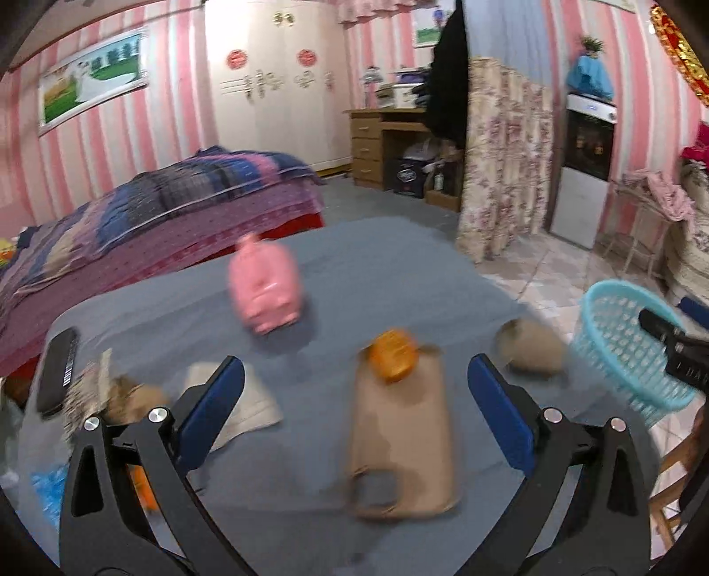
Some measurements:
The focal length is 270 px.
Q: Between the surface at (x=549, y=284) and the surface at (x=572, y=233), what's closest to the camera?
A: surface at (x=549, y=284)
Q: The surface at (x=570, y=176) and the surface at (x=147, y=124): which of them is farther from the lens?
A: surface at (x=147, y=124)
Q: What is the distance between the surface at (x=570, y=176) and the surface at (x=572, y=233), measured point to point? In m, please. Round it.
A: 0.39
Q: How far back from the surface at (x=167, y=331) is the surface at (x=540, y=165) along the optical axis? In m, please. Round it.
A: 0.89
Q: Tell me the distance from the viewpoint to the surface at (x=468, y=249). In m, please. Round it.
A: 1.18
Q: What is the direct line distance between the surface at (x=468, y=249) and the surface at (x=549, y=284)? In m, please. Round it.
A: 0.46
